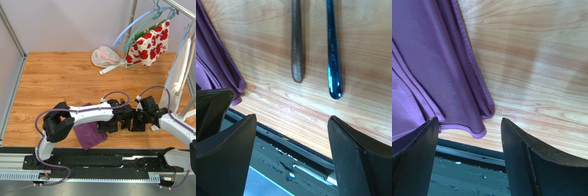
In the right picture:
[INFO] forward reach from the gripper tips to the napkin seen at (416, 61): 5.0 centimeters
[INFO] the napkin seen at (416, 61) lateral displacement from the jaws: 5.0 centimeters to the left
